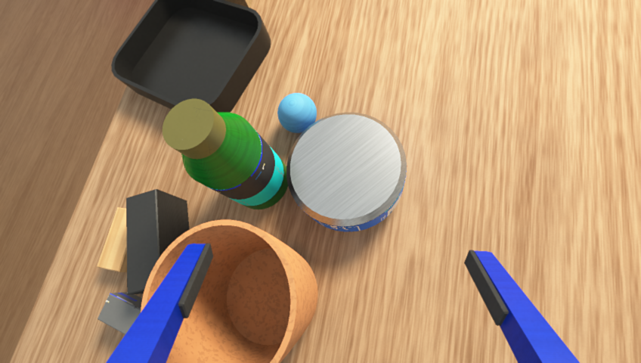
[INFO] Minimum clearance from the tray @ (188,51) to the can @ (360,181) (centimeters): 8.8
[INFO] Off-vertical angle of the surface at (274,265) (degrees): 90
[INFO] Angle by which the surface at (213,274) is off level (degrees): 85
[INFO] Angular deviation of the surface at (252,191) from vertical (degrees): 0
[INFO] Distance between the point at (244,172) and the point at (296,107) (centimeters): 7.8
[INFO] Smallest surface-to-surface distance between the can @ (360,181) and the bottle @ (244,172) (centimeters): 0.7
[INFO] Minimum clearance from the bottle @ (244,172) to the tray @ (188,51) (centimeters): 5.1
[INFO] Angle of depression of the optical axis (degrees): 70
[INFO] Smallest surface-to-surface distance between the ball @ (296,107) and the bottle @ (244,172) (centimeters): 2.1
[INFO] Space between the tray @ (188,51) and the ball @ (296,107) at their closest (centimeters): 5.3
